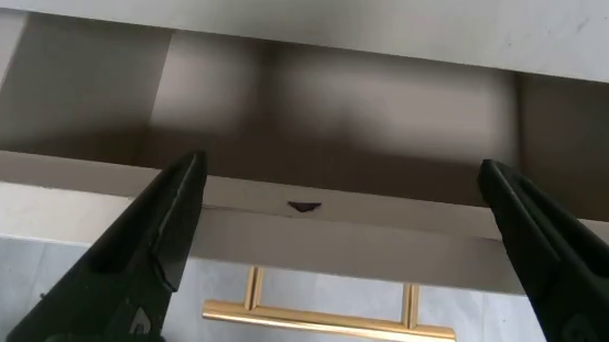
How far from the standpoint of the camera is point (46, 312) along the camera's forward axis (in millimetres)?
70

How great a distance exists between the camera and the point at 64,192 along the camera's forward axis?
140 millimetres

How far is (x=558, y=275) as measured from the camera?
0.084 meters

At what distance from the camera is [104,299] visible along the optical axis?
0.073 meters

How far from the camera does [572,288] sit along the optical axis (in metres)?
0.080

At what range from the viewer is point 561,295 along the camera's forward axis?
0.083 meters

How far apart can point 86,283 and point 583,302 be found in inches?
4.25

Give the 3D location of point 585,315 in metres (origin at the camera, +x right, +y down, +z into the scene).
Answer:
(0.062, 0.032, 0.075)

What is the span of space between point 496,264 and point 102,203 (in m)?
0.149

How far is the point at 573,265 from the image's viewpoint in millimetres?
80

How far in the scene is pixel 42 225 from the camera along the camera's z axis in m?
0.139

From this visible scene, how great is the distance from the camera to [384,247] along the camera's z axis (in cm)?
12.9

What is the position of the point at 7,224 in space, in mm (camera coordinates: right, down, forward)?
(-113, 21, 140)

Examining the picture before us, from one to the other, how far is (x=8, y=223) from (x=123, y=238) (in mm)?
84

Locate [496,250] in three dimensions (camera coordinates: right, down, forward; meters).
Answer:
(0.070, 0.029, 0.128)
